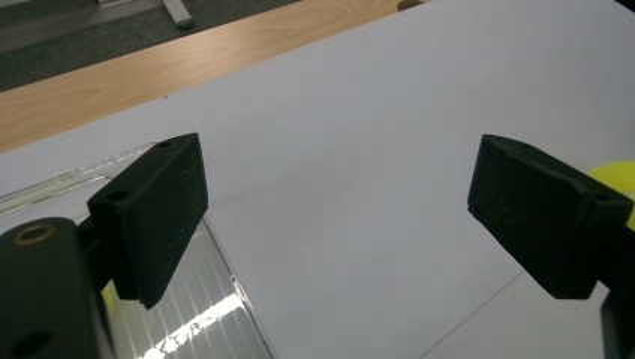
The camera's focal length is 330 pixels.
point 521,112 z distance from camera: 0.33 m.
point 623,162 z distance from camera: 0.24 m.
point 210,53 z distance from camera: 0.38 m.
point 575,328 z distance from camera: 0.23 m.
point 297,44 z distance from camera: 0.40 m.
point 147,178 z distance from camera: 0.07 m.
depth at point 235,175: 0.27 m.
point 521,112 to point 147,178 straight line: 0.37 m.
